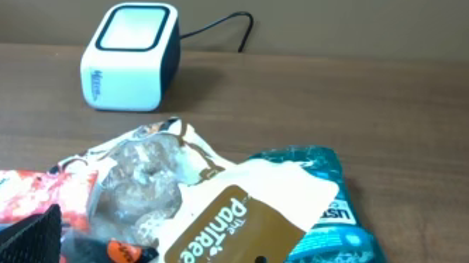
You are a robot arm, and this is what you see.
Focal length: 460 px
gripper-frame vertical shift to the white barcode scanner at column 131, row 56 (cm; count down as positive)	+12
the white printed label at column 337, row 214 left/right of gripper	right
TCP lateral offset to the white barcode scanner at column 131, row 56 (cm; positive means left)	+16
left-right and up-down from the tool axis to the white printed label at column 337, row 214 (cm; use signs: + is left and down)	(-4, +14)
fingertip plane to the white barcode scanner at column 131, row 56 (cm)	37
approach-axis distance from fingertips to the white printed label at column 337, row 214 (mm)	167
